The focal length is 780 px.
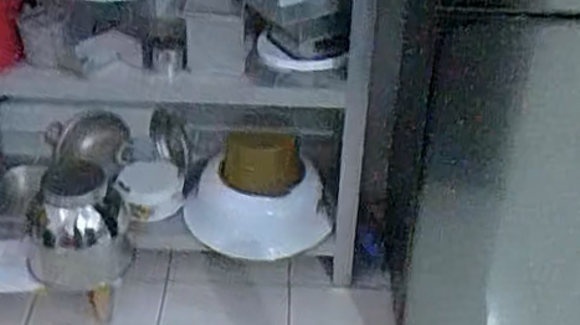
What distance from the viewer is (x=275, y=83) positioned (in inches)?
66.42

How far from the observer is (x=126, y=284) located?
1.721 metres

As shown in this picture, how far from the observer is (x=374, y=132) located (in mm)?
1723

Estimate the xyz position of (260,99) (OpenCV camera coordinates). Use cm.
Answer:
(-6.6, -13.8, 171.2)

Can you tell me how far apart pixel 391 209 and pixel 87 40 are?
2.509ft

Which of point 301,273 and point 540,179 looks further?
point 301,273

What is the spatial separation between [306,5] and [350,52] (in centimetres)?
13.6

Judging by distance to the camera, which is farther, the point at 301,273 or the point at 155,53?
the point at 301,273

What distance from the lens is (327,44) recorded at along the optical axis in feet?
5.347

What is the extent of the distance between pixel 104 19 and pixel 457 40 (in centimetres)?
69.7

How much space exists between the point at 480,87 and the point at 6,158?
3.652 feet

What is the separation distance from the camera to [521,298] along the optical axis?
5.621 ft

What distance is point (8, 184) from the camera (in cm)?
187.8

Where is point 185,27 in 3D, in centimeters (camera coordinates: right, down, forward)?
(-22.3, -28.8, 165.5)

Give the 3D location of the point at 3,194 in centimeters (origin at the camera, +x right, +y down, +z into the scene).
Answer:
(-69.5, 7.7, 188.4)

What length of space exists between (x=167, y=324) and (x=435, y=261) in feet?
2.070

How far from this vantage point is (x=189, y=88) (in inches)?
62.93

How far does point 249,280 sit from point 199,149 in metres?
0.332

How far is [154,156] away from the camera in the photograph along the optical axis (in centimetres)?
188.4

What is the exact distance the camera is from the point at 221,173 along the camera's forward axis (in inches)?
71.98

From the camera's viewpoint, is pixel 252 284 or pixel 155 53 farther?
pixel 252 284
